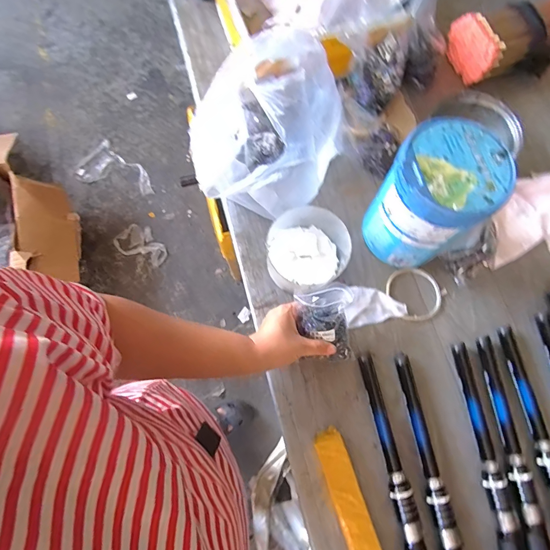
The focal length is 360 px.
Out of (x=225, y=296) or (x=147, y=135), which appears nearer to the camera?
(x=225, y=296)

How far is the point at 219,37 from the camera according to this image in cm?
68.4

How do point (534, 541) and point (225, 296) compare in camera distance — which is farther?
point (225, 296)

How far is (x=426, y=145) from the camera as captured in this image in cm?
41.8

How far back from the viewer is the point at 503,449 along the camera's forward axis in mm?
473

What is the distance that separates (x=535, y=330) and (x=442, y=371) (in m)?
0.152

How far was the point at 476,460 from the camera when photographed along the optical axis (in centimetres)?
47.6

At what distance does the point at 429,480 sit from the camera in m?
0.463

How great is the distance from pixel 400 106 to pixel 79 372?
2.133 ft

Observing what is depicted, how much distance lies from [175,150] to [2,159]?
0.585 metres

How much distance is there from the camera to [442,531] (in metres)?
0.444

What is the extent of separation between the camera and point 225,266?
1367 millimetres

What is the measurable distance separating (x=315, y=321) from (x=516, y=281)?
1.069 feet

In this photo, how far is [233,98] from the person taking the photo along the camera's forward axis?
579 mm

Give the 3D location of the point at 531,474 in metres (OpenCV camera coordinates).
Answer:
(0.324, 0.251, 0.459)

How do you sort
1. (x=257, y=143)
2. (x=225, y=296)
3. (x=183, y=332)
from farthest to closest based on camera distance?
1. (x=225, y=296)
2. (x=257, y=143)
3. (x=183, y=332)

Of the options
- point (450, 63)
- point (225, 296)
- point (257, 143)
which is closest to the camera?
point (257, 143)

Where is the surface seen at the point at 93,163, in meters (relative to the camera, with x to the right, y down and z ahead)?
(-0.732, -0.449, 1.469)

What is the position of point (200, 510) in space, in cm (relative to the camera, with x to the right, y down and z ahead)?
(-6.8, 21.4, 33.2)

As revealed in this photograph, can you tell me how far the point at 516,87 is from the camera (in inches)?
25.67

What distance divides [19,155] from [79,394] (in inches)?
64.53

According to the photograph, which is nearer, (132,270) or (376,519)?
(376,519)

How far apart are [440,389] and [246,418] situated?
82.4 cm
